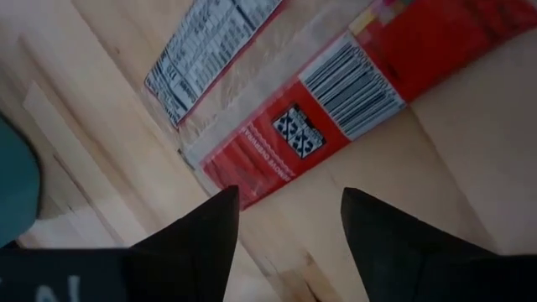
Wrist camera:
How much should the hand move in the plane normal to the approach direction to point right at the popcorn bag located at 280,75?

Shift 0.5 centimetres to the left and 4.5 centimetres up.

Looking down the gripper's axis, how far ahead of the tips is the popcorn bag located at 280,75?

About 4.9 centimetres, forward only.

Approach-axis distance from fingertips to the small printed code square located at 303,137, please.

Roughly 4.2 centimetres ahead of the tips.

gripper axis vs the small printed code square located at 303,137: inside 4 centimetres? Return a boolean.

True

